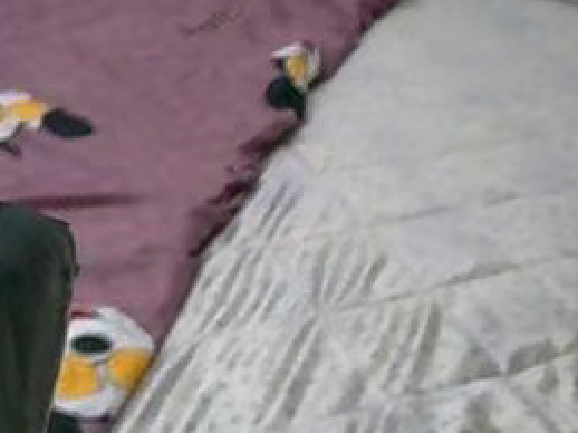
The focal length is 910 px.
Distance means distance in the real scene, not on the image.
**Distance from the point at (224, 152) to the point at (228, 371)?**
Approximately 25.0 cm.

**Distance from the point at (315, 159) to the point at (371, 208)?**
Approximately 8.9 cm.

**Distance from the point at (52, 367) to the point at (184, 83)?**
Approximately 81.9 cm.

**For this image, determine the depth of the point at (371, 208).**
79.6 cm from the camera.

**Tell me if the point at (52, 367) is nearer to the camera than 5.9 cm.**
No.

